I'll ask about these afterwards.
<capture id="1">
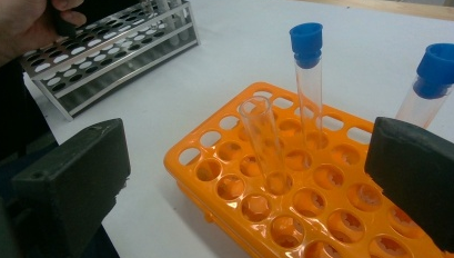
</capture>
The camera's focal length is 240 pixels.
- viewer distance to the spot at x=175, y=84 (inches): 14
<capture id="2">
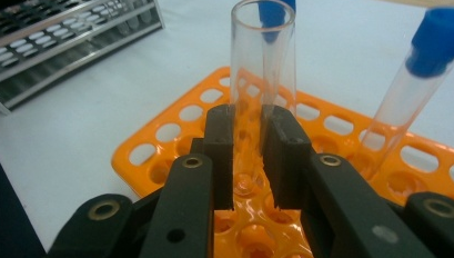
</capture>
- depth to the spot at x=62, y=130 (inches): 10
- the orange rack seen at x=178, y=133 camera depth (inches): 7
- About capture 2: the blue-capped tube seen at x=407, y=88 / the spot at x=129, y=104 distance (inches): 10
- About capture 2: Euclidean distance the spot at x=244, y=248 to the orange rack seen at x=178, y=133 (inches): 4
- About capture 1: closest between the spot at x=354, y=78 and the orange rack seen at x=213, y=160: orange rack seen at x=213, y=160
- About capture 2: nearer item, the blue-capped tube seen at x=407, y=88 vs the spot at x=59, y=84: blue-capped tube seen at x=407, y=88
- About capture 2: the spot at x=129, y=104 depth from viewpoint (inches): 11
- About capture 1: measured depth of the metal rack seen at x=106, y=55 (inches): 14
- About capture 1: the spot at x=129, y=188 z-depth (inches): 9
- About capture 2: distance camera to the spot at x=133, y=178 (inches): 6
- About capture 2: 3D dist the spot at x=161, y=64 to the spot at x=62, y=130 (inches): 5
